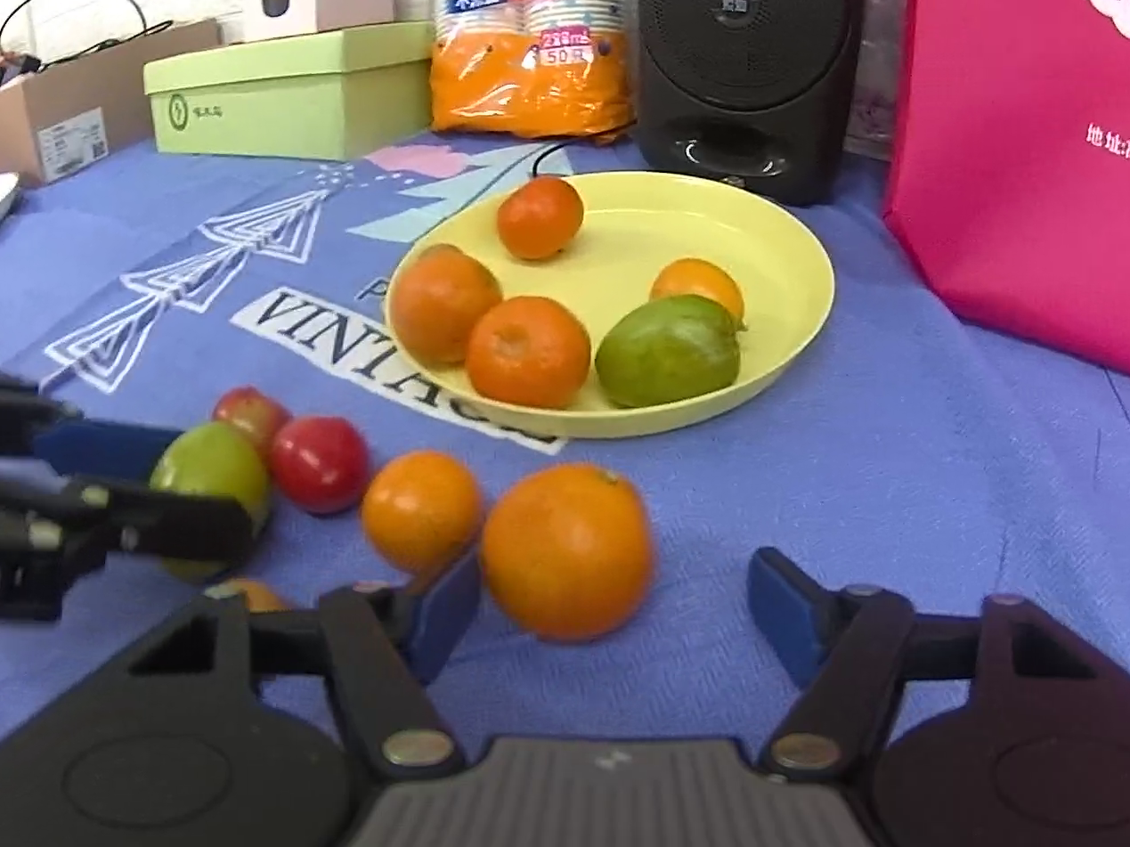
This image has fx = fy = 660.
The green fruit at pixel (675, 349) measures 1.3 in across.
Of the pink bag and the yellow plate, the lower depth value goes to the pink bag.
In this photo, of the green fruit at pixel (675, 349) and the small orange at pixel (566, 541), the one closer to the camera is the small orange.
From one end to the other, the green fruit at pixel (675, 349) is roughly 1.8 in.
